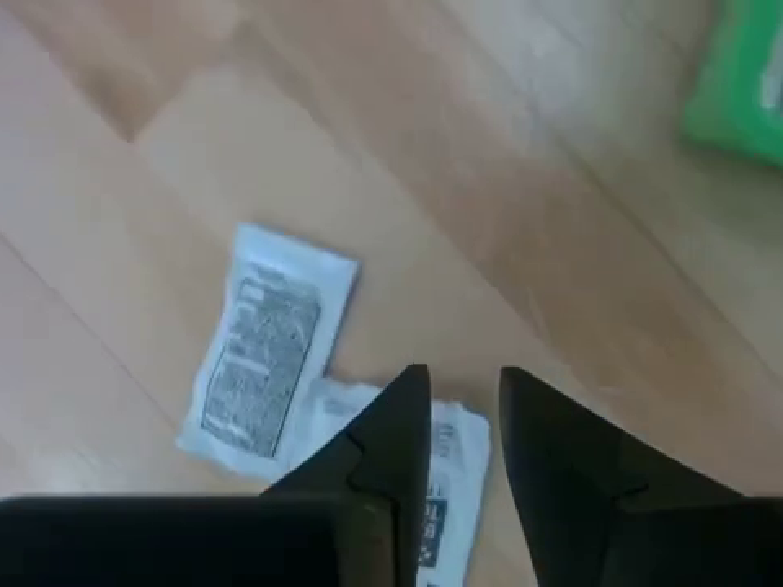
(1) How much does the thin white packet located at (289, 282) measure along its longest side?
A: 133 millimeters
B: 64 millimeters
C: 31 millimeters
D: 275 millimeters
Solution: B: 64 millimeters
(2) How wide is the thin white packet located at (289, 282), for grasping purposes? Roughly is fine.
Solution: 30 millimeters
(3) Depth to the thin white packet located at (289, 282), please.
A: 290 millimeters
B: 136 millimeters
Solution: B: 136 millimeters
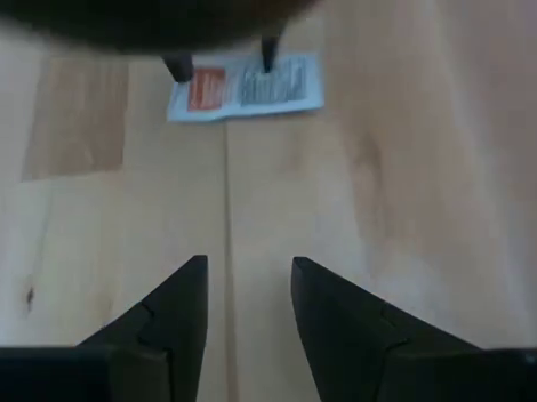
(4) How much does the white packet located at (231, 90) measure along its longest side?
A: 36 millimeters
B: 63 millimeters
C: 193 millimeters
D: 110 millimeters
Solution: B: 63 millimeters
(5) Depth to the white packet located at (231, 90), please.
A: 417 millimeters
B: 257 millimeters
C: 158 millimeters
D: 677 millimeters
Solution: C: 158 millimeters
